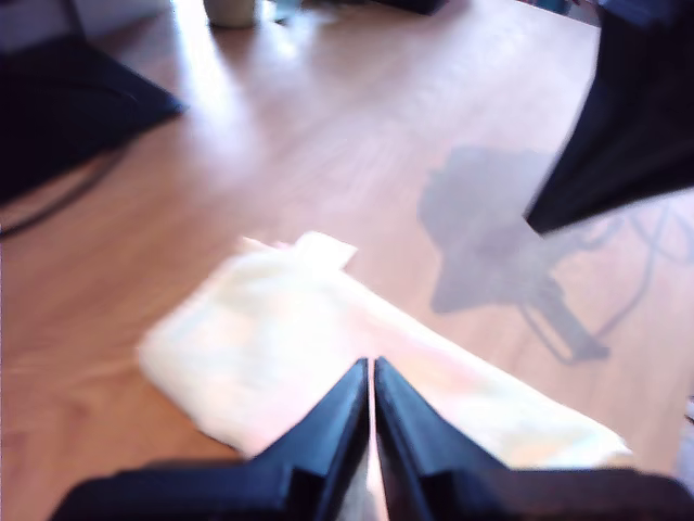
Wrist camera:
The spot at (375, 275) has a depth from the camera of 33 cm.
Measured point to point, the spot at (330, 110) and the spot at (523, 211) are 20 cm apart.
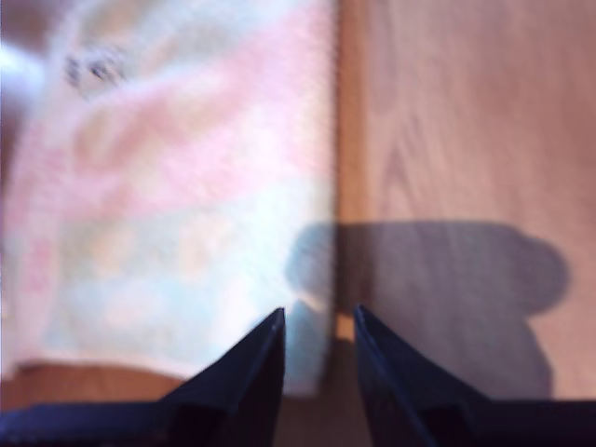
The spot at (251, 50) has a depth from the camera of 22 cm.
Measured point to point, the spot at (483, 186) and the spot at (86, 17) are 31 cm apart.
